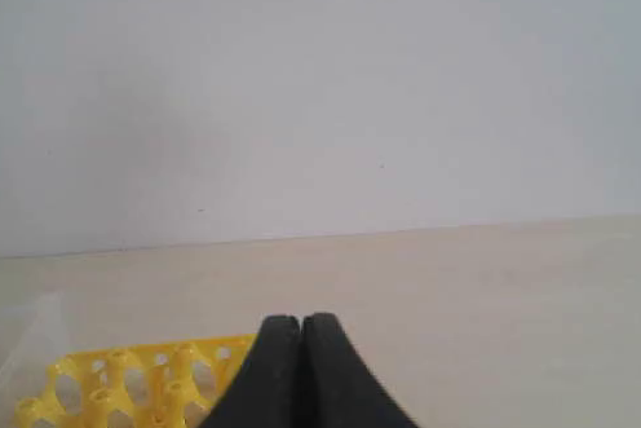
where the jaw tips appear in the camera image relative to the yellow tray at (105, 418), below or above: above
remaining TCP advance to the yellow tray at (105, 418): 20.9 centimeters
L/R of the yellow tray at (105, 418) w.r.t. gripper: left
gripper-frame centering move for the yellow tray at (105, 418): 11.0 centimeters left, 18.9 centimeters down
